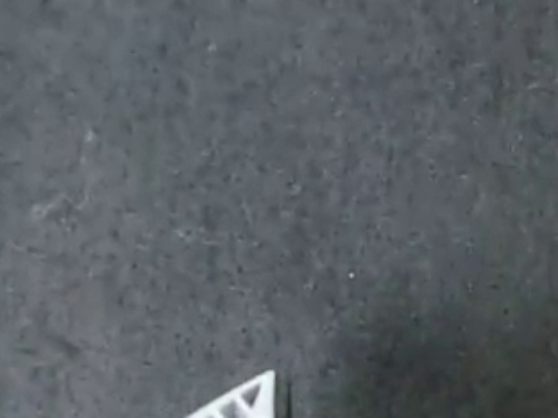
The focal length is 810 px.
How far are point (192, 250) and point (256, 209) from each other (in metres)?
0.014

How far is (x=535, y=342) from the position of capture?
13.8cm

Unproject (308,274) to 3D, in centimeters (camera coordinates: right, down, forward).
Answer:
(0.5, 1.2, 14.4)

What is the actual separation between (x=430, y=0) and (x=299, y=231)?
0.154 ft

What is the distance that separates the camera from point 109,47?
15.3 cm

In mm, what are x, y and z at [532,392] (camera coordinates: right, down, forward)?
(44, 32, 137)

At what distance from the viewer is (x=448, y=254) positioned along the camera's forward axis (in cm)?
14.1

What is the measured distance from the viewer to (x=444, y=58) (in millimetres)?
145

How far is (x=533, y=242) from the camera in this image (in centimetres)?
14.0

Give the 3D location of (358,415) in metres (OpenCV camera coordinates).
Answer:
(0.014, 0.036, 0.141)

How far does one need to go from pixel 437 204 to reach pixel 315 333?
0.031m

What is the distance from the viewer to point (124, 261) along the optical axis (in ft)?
0.487

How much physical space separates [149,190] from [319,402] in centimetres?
4.9

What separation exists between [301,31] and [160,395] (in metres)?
0.070

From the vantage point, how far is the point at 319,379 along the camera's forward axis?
142 millimetres

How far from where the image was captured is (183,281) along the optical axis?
0.147m

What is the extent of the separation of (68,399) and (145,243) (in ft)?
0.103

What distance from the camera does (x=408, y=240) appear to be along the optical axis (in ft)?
0.467
